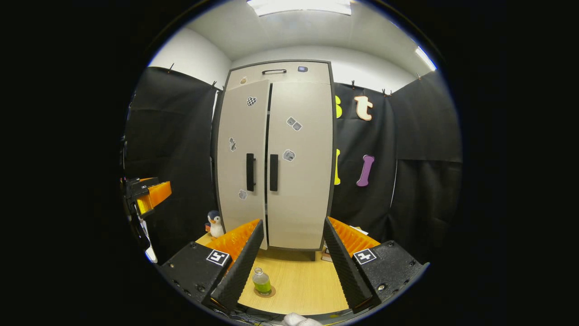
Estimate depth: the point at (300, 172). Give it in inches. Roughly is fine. 20
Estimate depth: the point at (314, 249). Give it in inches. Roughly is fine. 22
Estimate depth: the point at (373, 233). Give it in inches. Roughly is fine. 44
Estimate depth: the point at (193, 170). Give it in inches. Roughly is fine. 39
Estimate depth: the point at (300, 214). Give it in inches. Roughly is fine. 21
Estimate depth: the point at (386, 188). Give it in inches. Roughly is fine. 41
